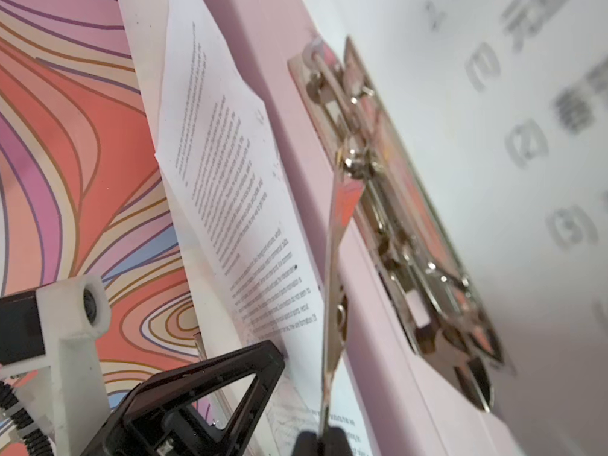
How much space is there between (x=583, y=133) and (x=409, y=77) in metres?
0.037

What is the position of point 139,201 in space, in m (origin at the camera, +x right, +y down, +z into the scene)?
(-0.211, -0.033, 0.530)

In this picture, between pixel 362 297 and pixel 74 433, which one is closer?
pixel 362 297

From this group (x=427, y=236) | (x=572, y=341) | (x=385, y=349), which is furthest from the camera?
(x=385, y=349)

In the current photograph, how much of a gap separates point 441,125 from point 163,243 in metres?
0.533

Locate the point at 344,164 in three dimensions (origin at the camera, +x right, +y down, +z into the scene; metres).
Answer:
(0.012, -0.018, 0.119)

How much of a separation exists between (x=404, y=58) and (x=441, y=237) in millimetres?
38

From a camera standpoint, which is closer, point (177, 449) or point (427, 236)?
point (427, 236)

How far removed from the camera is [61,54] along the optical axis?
1.456ft

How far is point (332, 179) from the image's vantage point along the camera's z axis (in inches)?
5.13

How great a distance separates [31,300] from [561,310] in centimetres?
23.1

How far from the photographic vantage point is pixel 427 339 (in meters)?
0.112

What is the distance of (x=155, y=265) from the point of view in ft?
1.860

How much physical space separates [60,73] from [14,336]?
0.340 m

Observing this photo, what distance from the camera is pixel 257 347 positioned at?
0.239 m

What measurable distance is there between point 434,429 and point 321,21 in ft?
0.376

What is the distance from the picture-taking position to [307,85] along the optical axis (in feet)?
0.409

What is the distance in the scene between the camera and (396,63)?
0.083 meters

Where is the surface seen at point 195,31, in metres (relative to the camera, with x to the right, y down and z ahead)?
(-0.056, -0.096, 0.211)

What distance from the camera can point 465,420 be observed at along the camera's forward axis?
108 millimetres

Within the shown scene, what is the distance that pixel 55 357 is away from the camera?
0.209 metres

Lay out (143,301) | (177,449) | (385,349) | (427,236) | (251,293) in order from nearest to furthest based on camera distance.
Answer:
1. (427,236)
2. (385,349)
3. (177,449)
4. (251,293)
5. (143,301)
